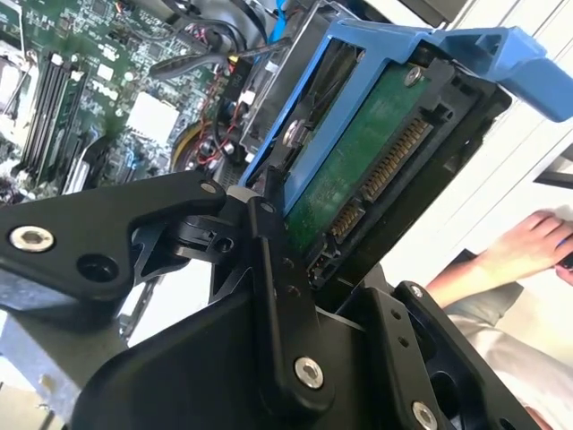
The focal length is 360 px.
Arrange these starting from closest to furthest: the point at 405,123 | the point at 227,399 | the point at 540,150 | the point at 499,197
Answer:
the point at 227,399, the point at 405,123, the point at 540,150, the point at 499,197

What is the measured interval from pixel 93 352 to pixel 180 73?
0.590 ft

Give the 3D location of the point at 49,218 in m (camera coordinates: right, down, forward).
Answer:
(-0.047, 0.001, 0.070)

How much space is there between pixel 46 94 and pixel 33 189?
4.68 inches

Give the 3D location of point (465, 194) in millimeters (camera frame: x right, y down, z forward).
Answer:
(233, -24, 457)

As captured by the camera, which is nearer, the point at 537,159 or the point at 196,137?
the point at 196,137

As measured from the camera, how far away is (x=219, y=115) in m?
0.335

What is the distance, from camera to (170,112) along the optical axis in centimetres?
38.0

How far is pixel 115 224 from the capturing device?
7.8 cm

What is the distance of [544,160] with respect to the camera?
435 millimetres

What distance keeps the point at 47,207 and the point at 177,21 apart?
33.7 centimetres

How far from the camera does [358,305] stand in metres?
0.107

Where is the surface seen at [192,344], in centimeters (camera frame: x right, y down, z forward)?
(-1.8, 2.5, 6.7)

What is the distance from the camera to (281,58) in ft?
0.893

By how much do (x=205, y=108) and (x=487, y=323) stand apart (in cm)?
85.1

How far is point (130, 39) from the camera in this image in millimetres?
348

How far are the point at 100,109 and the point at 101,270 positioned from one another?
37.2 centimetres

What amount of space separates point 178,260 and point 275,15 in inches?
9.56

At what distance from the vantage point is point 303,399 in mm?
60

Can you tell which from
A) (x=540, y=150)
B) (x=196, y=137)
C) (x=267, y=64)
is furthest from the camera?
(x=540, y=150)

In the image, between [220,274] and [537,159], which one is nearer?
[220,274]

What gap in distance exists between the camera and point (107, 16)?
0.339 meters

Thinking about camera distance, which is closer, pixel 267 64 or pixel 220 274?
pixel 220 274
